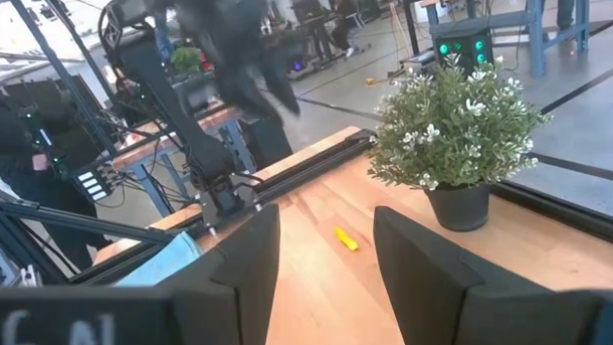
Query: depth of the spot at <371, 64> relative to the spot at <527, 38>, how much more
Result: The spot at <371, 64> is farther by 54.4 in.
